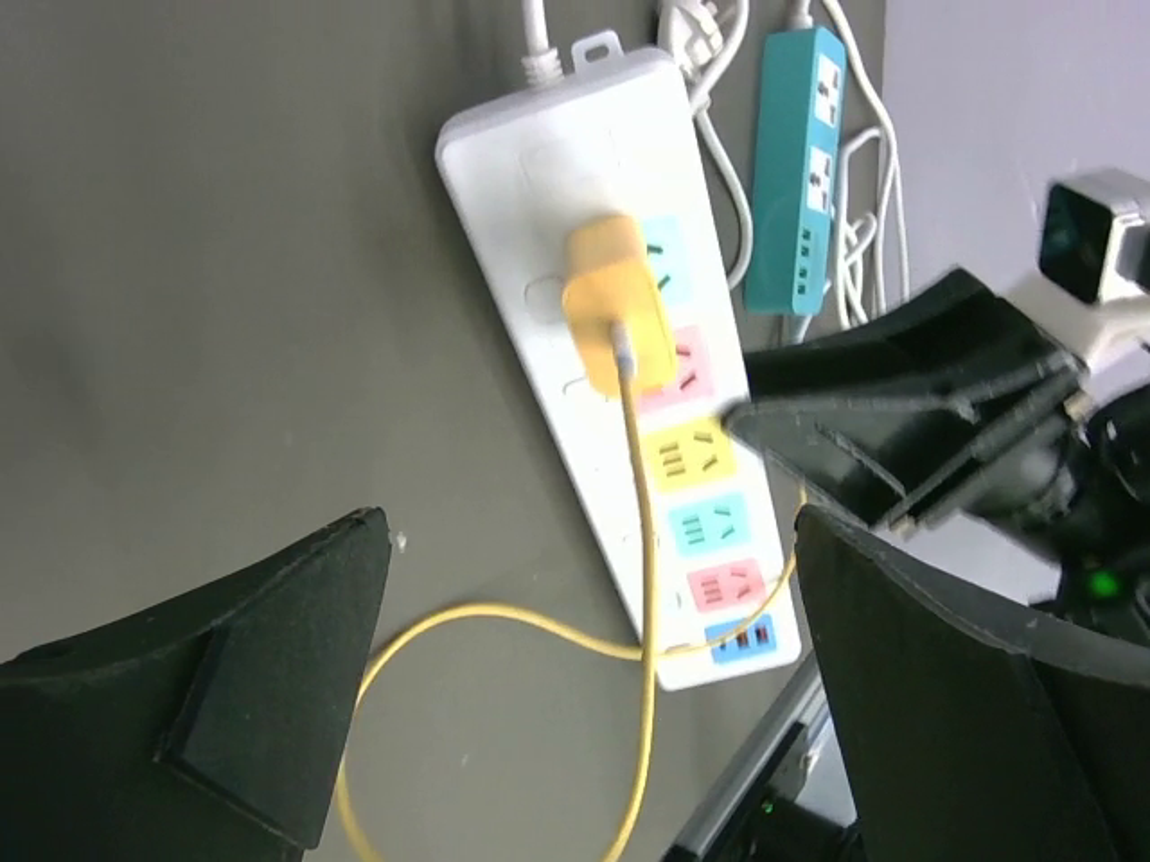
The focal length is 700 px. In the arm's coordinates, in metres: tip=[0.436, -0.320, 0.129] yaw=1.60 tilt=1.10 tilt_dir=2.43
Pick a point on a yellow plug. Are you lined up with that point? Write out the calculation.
Yellow plug: pixel (613, 288)
Where the gripper would land if lowered vertically: (317, 465)
Error right in the picture ≈ 0.048 m
Error up in the picture ≈ 0.052 m
Picture right, in the arm's axes = (cos(yaw), sin(yaw)) = (cos(1.60), sin(1.60)) = (-0.029, 1.000)
Picture up, in the arm's axes = (-sin(yaw), cos(yaw)) = (-1.000, -0.029)
Move = error right · picture right + error up · picture up = 0.048 · (-0.029, 1.000) + 0.052 · (-1.000, -0.029) = (-0.053, 0.046) m
New position = tip + move = (0.436, -0.320) + (-0.053, 0.046) = (0.383, -0.274) m
Distance to move = √((-0.053)² + 0.046²) = 0.070 m
Lined up (within 0.02 m)? 0.070 ≥ 0.02, so no
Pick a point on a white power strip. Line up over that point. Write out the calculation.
White power strip: pixel (536, 162)
Where the gripper would land if lowered vertically: (317, 465)
Error right in the picture ≈ 0.051 m
Error up in the picture ≈ 0.091 m
Picture right, in the arm's axes = (cos(yaw), sin(yaw)) = (cos(1.60), sin(1.60)) = (-0.029, 1.000)
Picture up, in the arm's axes = (-sin(yaw), cos(yaw)) = (-1.000, -0.029)
Move = error right · picture right + error up · picture up = 0.051 · (-0.029, 1.000) + 0.091 · (-1.000, -0.029) = (-0.092, 0.048) m
New position = tip + move = (0.436, -0.320) + (-0.092, 0.048) = (0.344, -0.272) m
Distance to move = √((-0.092)² + 0.048²) = 0.104 m
Lined up already (within 0.02 m)? 0.104 ≥ 0.02, so no
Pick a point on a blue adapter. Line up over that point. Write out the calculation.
Blue adapter: pixel (804, 61)
Where the gripper would land if lowered vertically: (317, 465)
Error right in the picture ≈ 0.271 m
Error up in the picture ≈ 0.181 m
Picture right, in the arm's axes = (cos(yaw), sin(yaw)) = (cos(1.60), sin(1.60)) = (-0.029, 1.000)
Picture up, in the arm's axes = (-sin(yaw), cos(yaw)) = (-1.000, -0.029)
Move = error right · picture right + error up · picture up = 0.271 · (-0.029, 1.000) + 0.181 · (-1.000, -0.029) = (-0.189, 0.266) m
New position = tip + move = (0.436, -0.320) + (-0.189, 0.266) = (0.247, -0.054) m
Distance to move = √((-0.189)² + 0.266²) = 0.326 m
Lined up already (within 0.02 m)? 0.326 ≥ 0.02, so no
